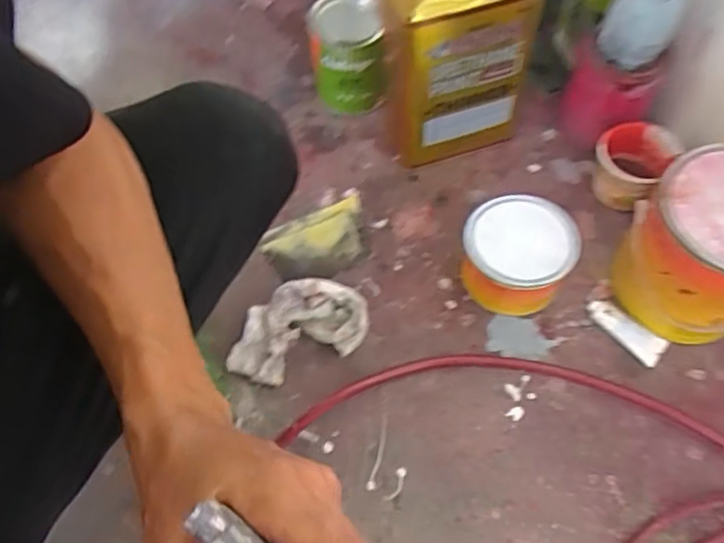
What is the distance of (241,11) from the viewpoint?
1063 millimetres

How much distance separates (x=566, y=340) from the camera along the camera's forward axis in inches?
28.96

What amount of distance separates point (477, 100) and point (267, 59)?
38.0 centimetres

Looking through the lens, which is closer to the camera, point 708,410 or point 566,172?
point 708,410

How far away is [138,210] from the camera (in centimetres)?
36.7

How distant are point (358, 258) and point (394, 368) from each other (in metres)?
0.156

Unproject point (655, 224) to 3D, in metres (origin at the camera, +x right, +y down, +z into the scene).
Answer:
(0.301, -0.048, 0.649)

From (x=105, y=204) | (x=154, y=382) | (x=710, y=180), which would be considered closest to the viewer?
(x=154, y=382)

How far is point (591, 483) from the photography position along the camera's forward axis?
66.0cm

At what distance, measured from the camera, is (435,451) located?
2.243ft

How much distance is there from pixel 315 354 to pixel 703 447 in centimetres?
43.1

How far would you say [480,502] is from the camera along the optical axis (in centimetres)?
65.5

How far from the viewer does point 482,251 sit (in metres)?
0.717

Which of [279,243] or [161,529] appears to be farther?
[279,243]

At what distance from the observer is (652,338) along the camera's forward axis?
0.719 meters

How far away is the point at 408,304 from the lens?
0.772 m

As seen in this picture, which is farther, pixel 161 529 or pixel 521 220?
pixel 521 220

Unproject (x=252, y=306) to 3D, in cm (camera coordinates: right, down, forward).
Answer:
(-13.2, 4.2, 76.3)

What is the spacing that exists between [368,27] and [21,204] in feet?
2.049

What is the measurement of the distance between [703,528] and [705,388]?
0.490 ft

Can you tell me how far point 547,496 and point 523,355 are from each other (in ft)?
0.506

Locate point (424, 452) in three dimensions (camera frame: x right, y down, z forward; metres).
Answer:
(0.068, 0.196, 0.683)

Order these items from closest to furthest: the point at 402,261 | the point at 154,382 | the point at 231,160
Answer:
1. the point at 154,382
2. the point at 231,160
3. the point at 402,261
